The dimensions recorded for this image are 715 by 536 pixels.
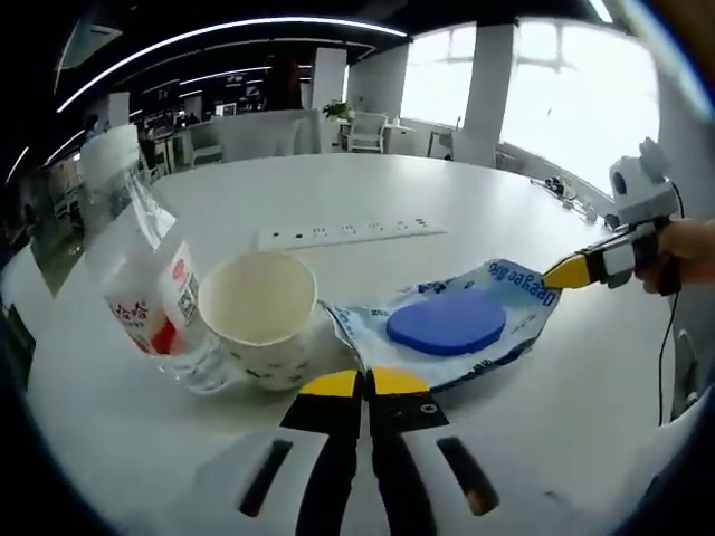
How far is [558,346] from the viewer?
18.8 centimetres

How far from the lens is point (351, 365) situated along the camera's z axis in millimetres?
165

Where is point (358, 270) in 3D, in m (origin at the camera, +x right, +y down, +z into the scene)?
(-0.008, 0.006, 0.266)

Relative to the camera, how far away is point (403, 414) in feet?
0.241

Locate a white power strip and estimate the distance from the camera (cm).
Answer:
(349, 232), 33.2 cm

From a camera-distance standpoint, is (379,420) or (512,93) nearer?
(379,420)

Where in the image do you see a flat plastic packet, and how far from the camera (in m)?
(447, 324), 0.171 m

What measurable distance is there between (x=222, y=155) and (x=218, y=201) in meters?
0.612

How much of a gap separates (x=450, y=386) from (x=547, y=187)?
5.141ft

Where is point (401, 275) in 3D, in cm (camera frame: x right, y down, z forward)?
(4.2, 1.1, 26.6)

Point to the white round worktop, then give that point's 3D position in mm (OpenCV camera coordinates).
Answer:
(470, 201), at (256, -155, 515)

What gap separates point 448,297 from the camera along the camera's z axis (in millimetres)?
200

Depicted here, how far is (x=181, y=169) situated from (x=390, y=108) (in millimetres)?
4022

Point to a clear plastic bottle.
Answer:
[151,286]

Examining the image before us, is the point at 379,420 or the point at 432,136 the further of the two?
the point at 432,136

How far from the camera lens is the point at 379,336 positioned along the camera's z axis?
168mm

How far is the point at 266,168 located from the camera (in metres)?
0.599

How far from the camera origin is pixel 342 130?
114.79 inches

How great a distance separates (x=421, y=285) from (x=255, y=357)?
0.173 meters

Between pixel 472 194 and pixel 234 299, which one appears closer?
pixel 234 299

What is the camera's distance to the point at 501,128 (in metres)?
1.964

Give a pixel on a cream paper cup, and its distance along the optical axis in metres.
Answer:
(260, 316), 0.150 metres
